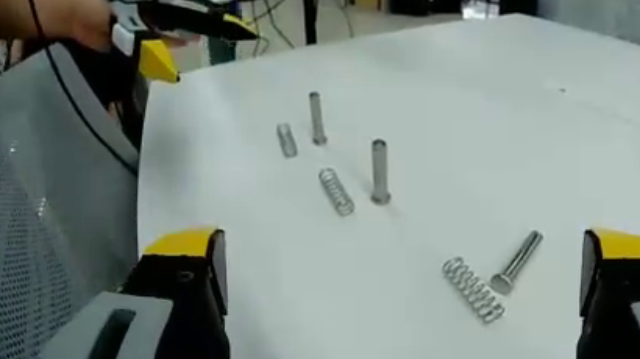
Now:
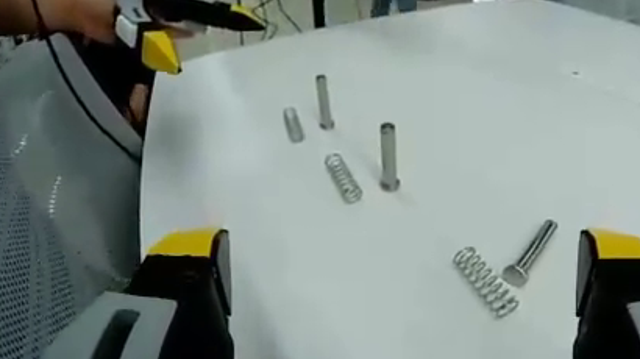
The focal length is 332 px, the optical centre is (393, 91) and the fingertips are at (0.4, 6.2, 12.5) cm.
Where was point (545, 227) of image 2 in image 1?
[531, 238]
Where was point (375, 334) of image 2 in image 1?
[367, 340]
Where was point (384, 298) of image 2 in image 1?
[376, 306]
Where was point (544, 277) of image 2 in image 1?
[529, 285]
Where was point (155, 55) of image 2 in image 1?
[152, 63]
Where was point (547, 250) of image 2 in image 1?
[531, 260]
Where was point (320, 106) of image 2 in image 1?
[313, 122]
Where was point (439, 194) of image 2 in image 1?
[428, 207]
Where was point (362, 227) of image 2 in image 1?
[354, 239]
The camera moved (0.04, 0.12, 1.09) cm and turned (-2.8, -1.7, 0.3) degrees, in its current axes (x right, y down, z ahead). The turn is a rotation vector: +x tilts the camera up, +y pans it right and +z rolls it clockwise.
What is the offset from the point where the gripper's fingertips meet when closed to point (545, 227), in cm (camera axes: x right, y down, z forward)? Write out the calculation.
Match in image 1: (531, 238)
Lens distortion: too large to triangulate
Depth ≈ 20.5 cm
Right of the camera ≈ 10.9 cm
Down from the camera ≈ 9.8 cm
From the fingertips = (right, down, depth) - fingertips = (10.9, 9.8, 20.5) - (0.4, 6.2, 12.5) = (10.5, 3.6, 8.0) cm
Would closing now pinch that exact spot? no
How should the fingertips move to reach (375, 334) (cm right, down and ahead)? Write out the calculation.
Match in image 1: (367, 340)
Lens distortion: too large to triangulate
Depth ≈ 14.8 cm
Right of the camera ≈ -1.0 cm
Down from the camera ≈ 13.6 cm
From the fingertips = (right, down, depth) - fingertips = (-1.0, 13.6, 14.8) - (0.4, 6.2, 12.5) = (-1.4, 7.4, 2.3) cm
Would closing now pinch that exact spot? no
